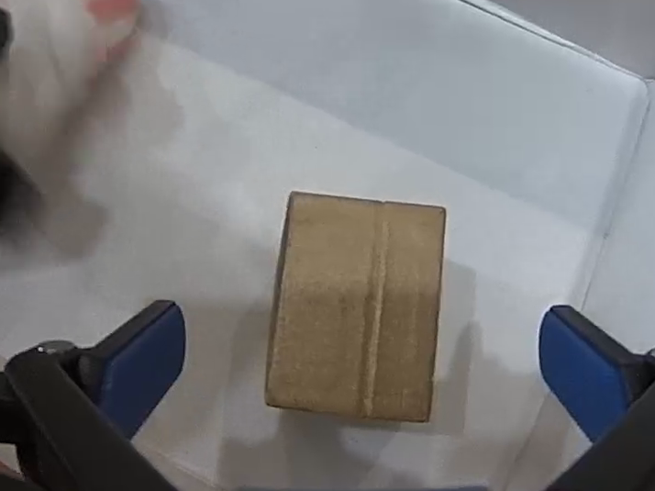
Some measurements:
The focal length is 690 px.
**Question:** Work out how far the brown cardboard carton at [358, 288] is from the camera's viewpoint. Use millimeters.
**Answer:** 201 mm

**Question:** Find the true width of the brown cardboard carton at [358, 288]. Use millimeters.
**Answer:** 48 mm

